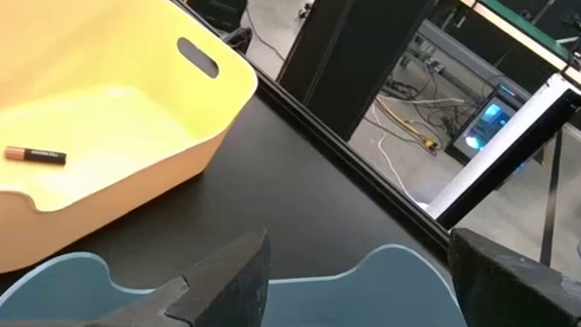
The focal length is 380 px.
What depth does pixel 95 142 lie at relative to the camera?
0.407 metres

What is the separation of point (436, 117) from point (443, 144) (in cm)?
37.8

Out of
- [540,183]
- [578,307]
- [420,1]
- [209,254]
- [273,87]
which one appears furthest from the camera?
[540,183]

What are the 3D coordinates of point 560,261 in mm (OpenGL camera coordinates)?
(1621, -587, -2144)

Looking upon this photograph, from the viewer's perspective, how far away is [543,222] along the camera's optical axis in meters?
2.402

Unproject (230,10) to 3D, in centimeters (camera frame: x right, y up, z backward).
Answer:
(-42.1, 110.1, -284.1)

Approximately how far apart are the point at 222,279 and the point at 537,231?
2749mm

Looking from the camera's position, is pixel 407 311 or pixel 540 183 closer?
pixel 407 311

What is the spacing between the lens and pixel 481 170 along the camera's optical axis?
3.944ft

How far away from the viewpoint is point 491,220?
85.31 inches

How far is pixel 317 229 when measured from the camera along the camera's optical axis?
44.7 cm

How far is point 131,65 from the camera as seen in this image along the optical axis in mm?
472

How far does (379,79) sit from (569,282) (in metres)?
1.512

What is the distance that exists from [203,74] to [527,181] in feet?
9.881

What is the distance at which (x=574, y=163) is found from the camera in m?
3.460

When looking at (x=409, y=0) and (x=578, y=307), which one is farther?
(x=409, y=0)

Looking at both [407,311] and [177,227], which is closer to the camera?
[407,311]

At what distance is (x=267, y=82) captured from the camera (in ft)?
2.032

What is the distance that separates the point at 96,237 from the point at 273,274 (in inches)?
6.40

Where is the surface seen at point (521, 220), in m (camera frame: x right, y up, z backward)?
(1.469, -0.359, -2.308)

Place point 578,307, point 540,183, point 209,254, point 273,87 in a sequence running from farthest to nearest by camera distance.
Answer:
1. point 540,183
2. point 273,87
3. point 209,254
4. point 578,307

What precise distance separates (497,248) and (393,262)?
200 millimetres

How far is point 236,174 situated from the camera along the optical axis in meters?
0.465
